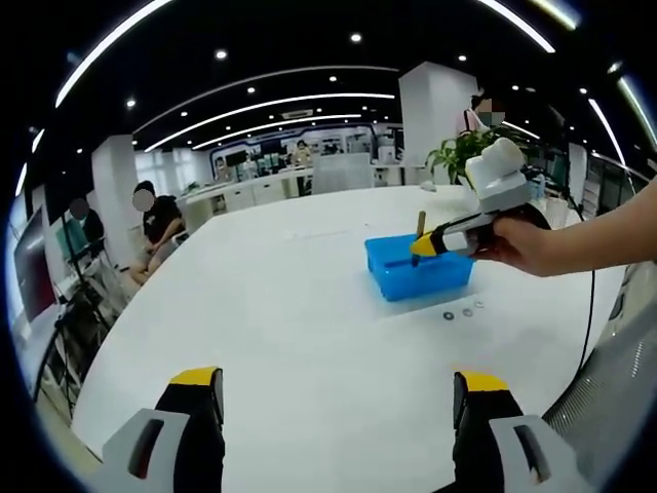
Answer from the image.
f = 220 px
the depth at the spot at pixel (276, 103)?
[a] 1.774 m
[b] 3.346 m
b

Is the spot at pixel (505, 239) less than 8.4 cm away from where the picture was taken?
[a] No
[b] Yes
a

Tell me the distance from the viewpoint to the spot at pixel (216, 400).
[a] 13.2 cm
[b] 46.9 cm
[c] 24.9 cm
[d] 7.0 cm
d

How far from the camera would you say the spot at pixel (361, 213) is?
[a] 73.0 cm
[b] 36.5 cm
a

